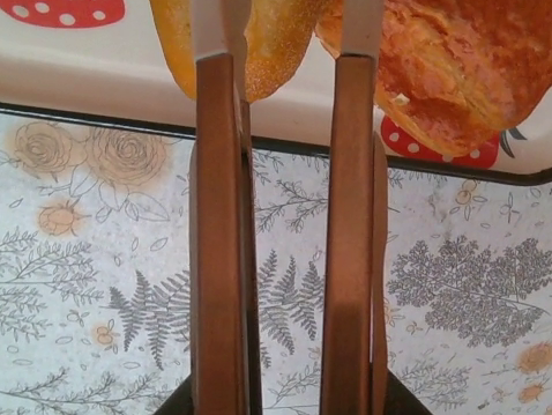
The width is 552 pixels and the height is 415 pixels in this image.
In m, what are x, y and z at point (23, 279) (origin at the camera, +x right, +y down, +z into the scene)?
(-0.144, 0.041, 0.254)

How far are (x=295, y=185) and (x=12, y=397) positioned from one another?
231 millimetres

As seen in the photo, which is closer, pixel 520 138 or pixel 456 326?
pixel 520 138

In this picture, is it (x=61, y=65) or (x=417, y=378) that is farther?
(x=417, y=378)

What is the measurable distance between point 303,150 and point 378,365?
177 mm

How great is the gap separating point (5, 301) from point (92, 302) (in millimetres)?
49

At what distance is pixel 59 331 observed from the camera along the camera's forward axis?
271 millimetres

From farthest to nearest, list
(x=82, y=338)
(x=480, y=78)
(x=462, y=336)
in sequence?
(x=462, y=336) > (x=82, y=338) > (x=480, y=78)

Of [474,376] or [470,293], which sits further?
[474,376]

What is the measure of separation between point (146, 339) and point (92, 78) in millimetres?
159

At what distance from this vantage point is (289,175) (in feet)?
0.824

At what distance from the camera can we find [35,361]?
277 mm

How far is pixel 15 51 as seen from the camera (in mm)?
207

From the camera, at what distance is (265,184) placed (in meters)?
0.251

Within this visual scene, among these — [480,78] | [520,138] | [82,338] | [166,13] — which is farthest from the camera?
[82,338]

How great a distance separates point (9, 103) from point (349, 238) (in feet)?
0.654

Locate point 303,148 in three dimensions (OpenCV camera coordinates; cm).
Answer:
(1.5, -3.1, 24.3)

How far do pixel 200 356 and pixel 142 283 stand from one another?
20.4 cm

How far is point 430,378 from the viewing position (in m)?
0.330

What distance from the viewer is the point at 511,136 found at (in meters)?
0.254

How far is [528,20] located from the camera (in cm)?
18.4

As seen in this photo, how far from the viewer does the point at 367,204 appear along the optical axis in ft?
0.263

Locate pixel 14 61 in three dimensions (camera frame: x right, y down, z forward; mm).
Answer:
(-119, -66, 209)
